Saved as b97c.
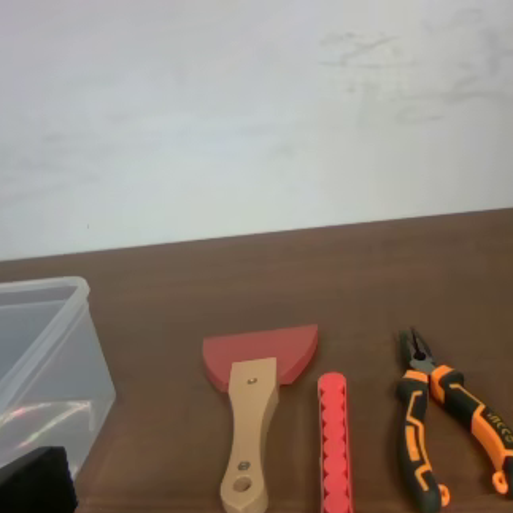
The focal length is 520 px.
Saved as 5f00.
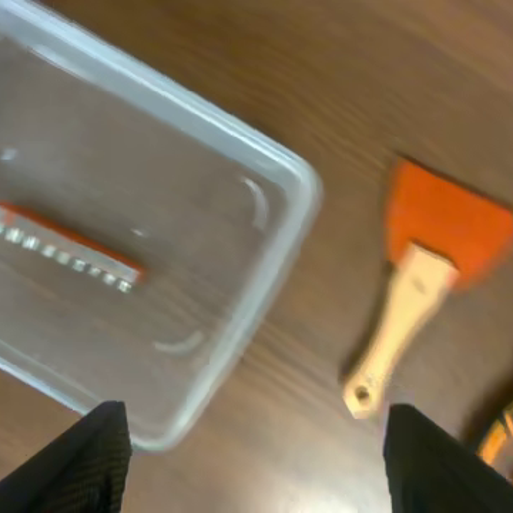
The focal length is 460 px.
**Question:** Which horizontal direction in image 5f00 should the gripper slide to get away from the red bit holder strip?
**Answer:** right

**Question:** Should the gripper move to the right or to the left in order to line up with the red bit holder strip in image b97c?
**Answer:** right

